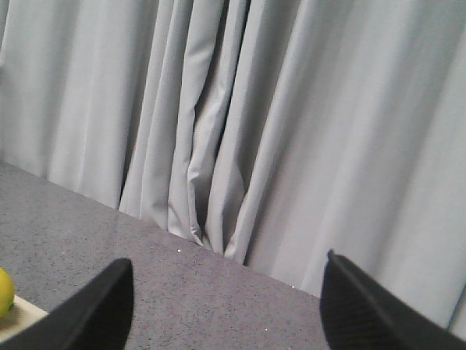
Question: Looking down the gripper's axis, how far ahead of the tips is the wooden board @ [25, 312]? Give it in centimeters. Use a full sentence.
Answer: The axial distance from the jaws to the wooden board @ [25, 312] is 25.9 cm.

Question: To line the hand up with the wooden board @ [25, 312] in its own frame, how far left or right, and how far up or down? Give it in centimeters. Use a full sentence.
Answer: The sideways and vertical offset from the gripper's axis to the wooden board @ [25, 312] is 23.2 cm left and 22.3 cm down.

